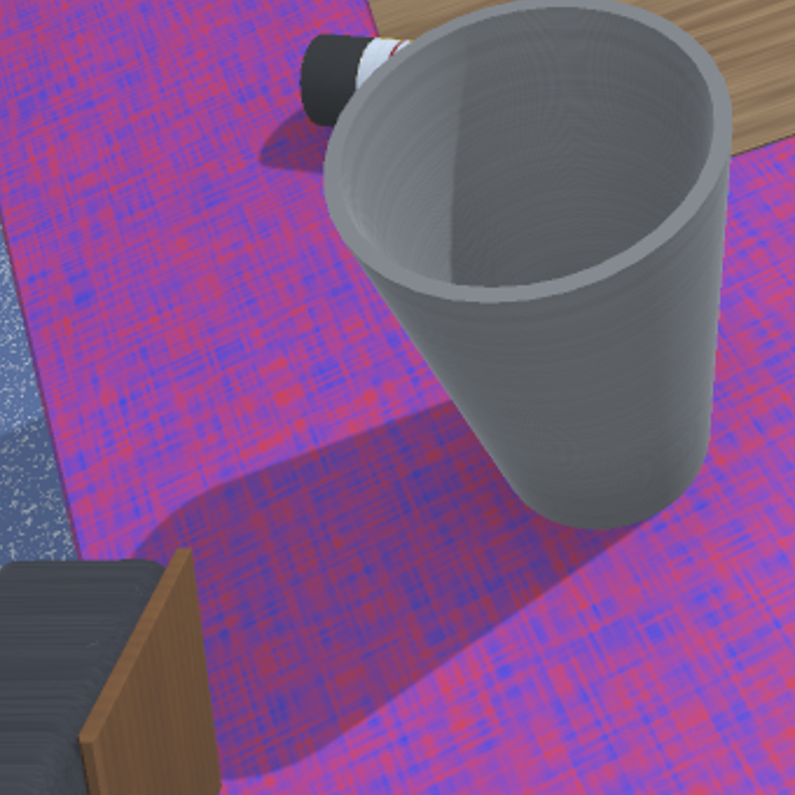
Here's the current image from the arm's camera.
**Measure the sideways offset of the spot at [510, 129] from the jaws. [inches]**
0.5 in left

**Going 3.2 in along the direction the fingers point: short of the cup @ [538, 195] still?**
yes

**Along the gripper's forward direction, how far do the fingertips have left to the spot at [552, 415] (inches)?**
about 4.9 in

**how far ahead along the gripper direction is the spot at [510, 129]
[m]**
about 0.166 m

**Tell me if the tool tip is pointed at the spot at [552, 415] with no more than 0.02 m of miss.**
no

